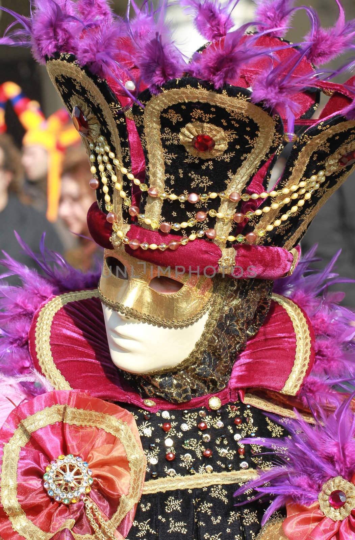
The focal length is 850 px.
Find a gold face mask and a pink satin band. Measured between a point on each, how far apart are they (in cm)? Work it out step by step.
Gold face mask: pixel (144, 295), depth ≈ 121.6 cm
Pink satin band: pixel (196, 252), depth ≈ 118.6 cm
Difference in the image plane ≈ 9.5 cm
Depth difference = 121.6 − 118.6 = 3.0 cm
Total distance = √(difference in the image plane² + depth difference²) = √(9.5² + 3.0²) = 10.0 cm
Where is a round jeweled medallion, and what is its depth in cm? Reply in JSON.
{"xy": [67, 479], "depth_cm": 115.6}
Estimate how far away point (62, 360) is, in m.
1.336
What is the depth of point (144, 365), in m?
1.244
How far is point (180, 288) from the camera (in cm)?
123.3
